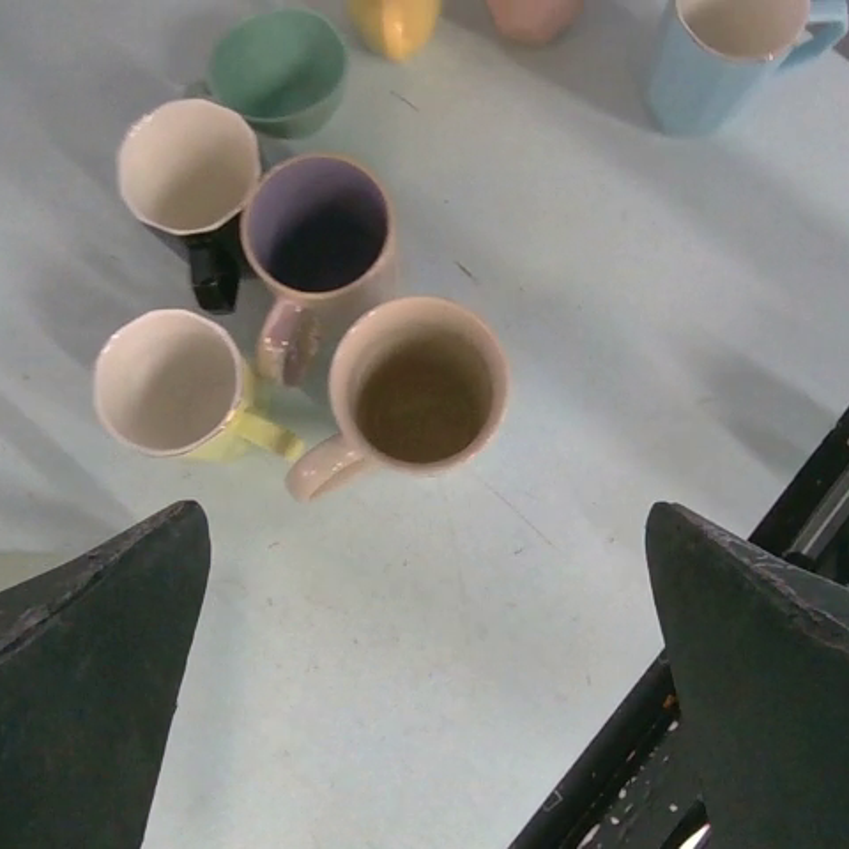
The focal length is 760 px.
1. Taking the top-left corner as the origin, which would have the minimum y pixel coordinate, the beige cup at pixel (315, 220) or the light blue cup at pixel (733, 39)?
the light blue cup
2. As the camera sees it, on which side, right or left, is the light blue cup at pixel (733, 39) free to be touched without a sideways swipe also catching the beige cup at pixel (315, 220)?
right
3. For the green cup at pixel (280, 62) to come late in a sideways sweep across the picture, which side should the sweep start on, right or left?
right
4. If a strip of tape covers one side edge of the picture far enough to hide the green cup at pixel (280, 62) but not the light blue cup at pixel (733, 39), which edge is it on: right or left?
left
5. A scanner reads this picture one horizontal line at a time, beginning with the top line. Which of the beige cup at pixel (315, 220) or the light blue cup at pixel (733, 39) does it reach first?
the light blue cup
